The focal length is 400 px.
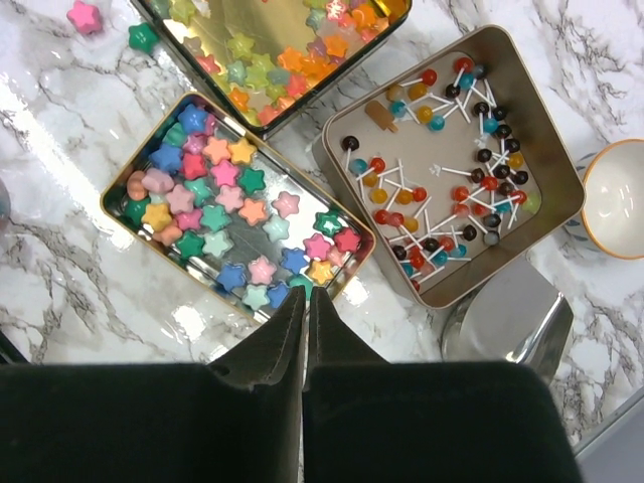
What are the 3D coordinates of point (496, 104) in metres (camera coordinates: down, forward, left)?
(-0.136, 0.384, -0.168)

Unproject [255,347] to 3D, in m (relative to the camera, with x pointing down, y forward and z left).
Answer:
(0.023, 0.089, 0.016)

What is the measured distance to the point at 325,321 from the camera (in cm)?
10.6

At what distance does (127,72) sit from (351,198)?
216mm

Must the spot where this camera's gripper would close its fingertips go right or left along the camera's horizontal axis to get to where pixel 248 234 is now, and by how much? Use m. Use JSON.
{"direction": "left", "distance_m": 0.062}

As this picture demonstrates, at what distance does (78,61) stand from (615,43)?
0.518m

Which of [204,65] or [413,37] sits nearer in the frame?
[204,65]

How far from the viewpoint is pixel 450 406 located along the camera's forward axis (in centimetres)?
3.2

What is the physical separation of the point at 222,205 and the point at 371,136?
0.491 feet

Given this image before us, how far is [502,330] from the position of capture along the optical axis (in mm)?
406

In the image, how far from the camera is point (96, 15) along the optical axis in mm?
312

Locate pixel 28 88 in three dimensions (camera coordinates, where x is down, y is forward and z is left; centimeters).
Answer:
(-12.6, 31.7, 24.0)

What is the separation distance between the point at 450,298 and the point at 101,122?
334mm

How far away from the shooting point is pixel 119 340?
0.342 meters

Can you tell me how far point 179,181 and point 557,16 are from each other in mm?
405

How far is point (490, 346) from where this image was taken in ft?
1.330

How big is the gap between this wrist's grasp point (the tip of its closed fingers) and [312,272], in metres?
0.201

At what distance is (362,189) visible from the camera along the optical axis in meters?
0.363

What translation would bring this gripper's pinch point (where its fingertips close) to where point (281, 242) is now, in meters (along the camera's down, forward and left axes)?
(-0.021, 0.210, 0.033)

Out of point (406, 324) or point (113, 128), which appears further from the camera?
point (406, 324)

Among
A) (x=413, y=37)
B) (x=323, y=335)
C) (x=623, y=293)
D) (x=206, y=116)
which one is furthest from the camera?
(x=623, y=293)

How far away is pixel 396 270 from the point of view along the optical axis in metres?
0.331

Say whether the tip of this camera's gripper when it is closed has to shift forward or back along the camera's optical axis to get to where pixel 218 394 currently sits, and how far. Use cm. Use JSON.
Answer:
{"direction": "back", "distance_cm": 11.1}

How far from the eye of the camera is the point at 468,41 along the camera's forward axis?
342mm

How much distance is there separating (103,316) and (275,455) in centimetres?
33.2

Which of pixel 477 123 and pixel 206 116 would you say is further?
pixel 477 123

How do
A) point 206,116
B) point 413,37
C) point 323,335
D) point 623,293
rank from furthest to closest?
1. point 623,293
2. point 413,37
3. point 206,116
4. point 323,335
